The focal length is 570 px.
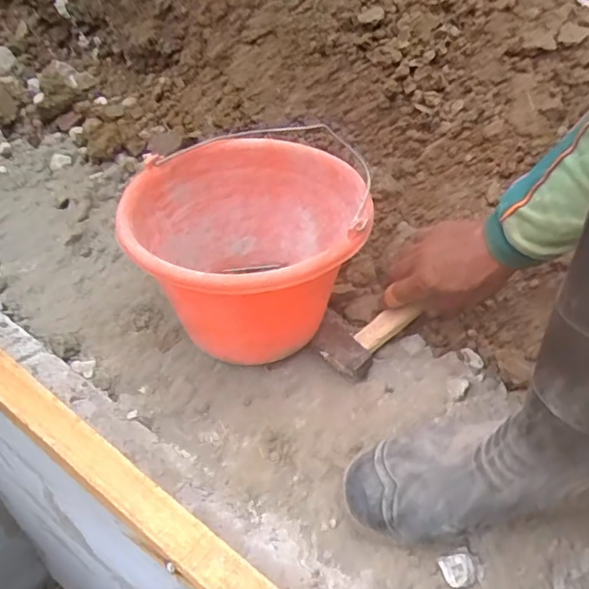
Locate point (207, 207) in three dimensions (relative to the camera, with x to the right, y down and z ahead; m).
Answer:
(-0.102, -0.102, 0.669)

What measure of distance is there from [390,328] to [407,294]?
1.78 inches

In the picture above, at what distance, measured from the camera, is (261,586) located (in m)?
0.43

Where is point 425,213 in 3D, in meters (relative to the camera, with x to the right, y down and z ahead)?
(0.169, -0.105, 0.740)

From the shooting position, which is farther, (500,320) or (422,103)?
(422,103)

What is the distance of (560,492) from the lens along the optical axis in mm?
456

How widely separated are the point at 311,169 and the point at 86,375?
337mm

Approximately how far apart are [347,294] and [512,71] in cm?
36.4

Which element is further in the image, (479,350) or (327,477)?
(479,350)

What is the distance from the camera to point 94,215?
2.564 feet

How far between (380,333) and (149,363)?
257mm

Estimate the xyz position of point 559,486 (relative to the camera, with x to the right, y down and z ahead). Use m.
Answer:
(0.210, 0.152, 0.454)

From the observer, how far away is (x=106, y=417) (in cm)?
59.6

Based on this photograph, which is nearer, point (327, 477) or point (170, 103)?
point (327, 477)

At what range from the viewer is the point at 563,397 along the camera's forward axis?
38.0cm

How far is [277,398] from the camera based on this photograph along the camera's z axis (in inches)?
24.30

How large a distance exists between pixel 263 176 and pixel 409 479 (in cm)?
37.0

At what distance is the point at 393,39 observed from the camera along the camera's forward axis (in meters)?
0.82

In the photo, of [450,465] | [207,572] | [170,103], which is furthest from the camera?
[170,103]

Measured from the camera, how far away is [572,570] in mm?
505

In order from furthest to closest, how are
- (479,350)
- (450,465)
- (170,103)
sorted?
(170,103)
(479,350)
(450,465)

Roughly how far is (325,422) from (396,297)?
0.509ft

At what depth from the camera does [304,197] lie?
66.5 centimetres
